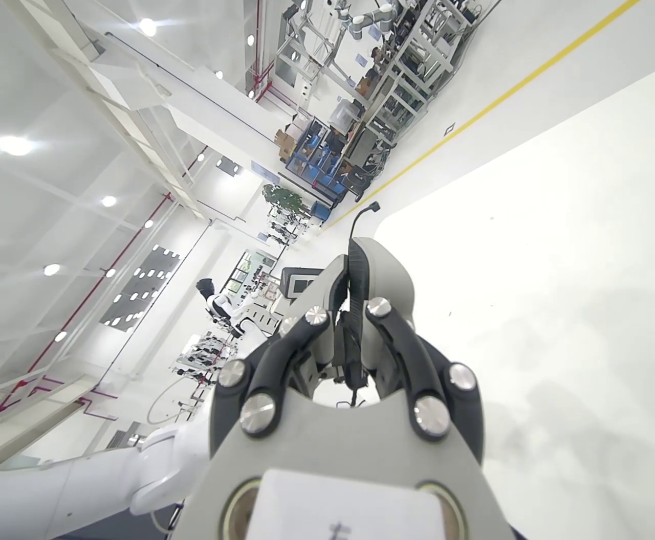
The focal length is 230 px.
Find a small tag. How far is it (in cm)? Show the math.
Location: (297, 505)
Edges: (255, 504), (439, 504)
Size in the image = 439 − 255 = 184 px
Physical size ≈ 3.6 cm
Depth = focal length × physical size / size in the image = 230 × 3.6 / 184 = 4.5 cm
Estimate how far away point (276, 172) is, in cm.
461.8
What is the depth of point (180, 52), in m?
4.67
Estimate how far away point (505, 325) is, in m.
0.33
